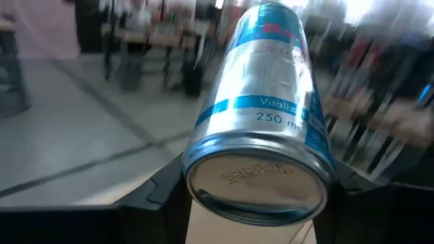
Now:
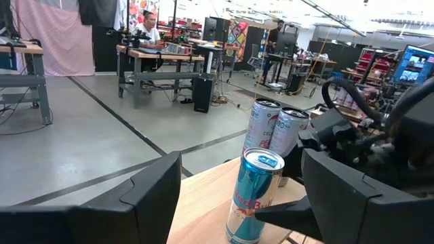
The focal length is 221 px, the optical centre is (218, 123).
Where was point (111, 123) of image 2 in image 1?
[97, 108]
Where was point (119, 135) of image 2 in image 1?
[104, 121]
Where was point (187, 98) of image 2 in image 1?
[178, 84]
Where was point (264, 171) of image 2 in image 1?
moved
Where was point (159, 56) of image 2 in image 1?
[147, 38]
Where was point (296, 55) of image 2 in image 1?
hidden
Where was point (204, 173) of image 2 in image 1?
hidden
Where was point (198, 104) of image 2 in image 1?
[189, 90]
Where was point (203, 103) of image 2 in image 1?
[194, 88]
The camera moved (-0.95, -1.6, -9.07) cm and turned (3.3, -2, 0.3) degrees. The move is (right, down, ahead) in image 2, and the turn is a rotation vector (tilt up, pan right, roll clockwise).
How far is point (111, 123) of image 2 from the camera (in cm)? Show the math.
Same point in image 1: (97, 108)
Lens distortion: small
With the camera's turn undone = (97, 108) rotated by (-3.3, 2, -0.3) degrees = (107, 122)
Shift in x = 107 − 111 = -4 px, too small to triangulate
Depth by eye ≈ 274.7 cm
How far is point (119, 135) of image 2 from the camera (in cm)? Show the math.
Same point in image 1: (104, 121)
Lens distortion: small
With the camera's turn undone = (104, 121) rotated by (-3.3, 2, -0.3) degrees = (113, 134)
Shift in x = 113 − 119 = -6 px, too small to triangulate
Depth by eye ≈ 249.5 cm
